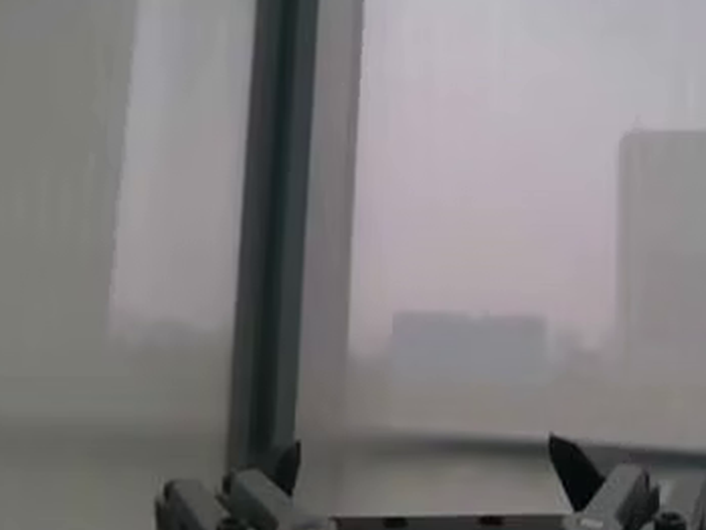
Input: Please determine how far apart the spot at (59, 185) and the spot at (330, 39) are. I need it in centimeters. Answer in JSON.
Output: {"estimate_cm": 48.2}
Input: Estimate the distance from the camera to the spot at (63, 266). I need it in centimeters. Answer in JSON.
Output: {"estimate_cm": 107.5}
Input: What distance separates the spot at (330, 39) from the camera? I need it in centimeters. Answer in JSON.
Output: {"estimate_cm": 102.7}
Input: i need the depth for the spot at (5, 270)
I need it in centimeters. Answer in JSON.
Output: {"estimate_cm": 109.1}
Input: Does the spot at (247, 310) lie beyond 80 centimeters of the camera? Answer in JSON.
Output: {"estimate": true}
